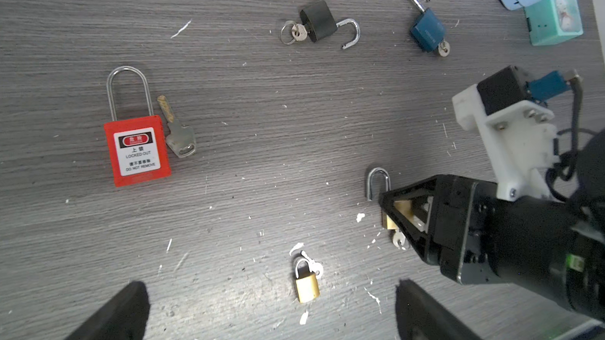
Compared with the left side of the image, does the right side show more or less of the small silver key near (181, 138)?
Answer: less
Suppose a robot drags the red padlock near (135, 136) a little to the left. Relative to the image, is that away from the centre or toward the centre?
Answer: away from the centre
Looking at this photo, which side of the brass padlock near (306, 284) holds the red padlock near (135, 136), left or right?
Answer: left
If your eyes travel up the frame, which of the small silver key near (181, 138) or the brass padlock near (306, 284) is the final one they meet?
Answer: the small silver key
